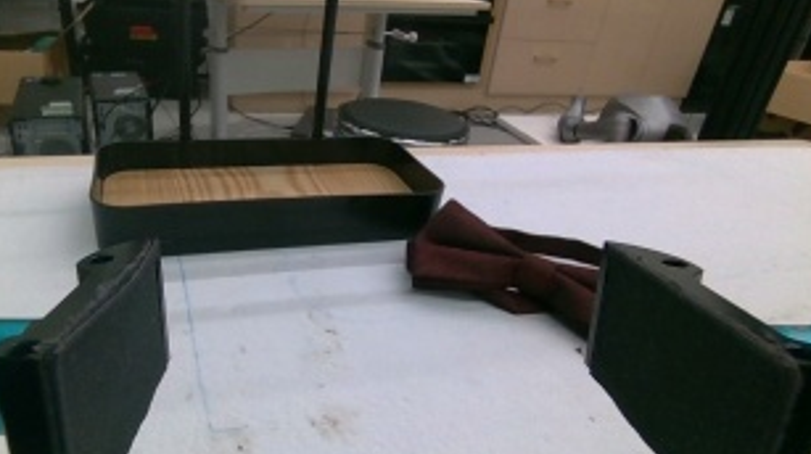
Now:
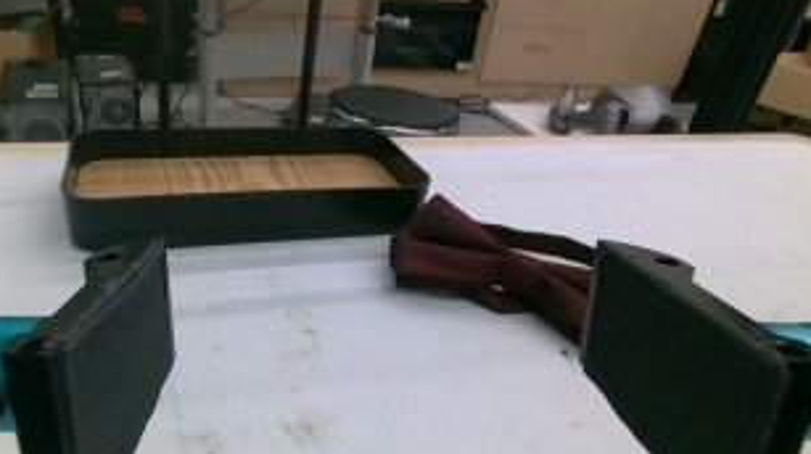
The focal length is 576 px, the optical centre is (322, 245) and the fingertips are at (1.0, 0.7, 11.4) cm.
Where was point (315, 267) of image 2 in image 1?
[334, 271]
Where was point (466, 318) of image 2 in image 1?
[482, 318]
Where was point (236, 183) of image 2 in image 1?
[255, 191]
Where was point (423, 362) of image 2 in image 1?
[442, 360]
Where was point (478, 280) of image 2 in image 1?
[493, 282]
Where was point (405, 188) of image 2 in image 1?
[420, 195]
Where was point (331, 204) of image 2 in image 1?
[348, 211]
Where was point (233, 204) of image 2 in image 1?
[253, 211]
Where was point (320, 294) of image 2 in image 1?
[340, 296]
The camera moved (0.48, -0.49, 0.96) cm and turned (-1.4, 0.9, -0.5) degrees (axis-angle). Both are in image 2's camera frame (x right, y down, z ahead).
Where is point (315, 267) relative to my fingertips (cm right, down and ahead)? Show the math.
Same point in image 1: (334, 271)
Lens distortion: small, but there's too little parallax to triangulate reliably
Depth by eye ~ 29.7 cm
Right of the camera = (x - centre x) * depth / focal length = (315 - 322) * 29.7 / 576 = -0.4 cm
Down from the camera = (y - centre y) * depth / focal length = (267 - 245) * 29.7 / 576 = 1.1 cm
From the fingertips = (right, down, depth) - fingertips = (-0.4, 1.1, 29.7) - (1.0, 0.7, 11.4) = (-1.4, 0.4, 18.3) cm
If I closed now, would that point be between the fingertips? no
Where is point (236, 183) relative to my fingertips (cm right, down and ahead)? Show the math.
Same point in image 1: (255, 191)
Lens distortion: small
Corrected for the turn = (255, 191) rotated by (1.4, -0.9, 0.5) degrees = (246, 176)
Parallax in x = 246 - 236 = 10 px
Pixels from centre = 246 - 322 = -76 px
Depth = (focal length * move right - pixels from centre * move ahead) / parallax = (576 * 0.48 - (-76) * 0.96) / 10 = (276.48 - (-72.96)) / 10 = 349.44 / 10 = 34.9 cm
Right of the camera = (x - centre x) * depth / focal length = (236 - 322) * 34.9 / 576 = -5.2 cm
Down from the camera = (y - centre y) * depth / focal length = (183 - 245) * 34.9 / 576 = -3.8 cm
From the fingertips = (right, down, depth) - fingertips = (-5.2, -3.8, 34.9) - (1.0, 0.7, 11.4) = (-6.2, -4.5, 23.5) cm
If I closed now, would that point be between the fingertips? no
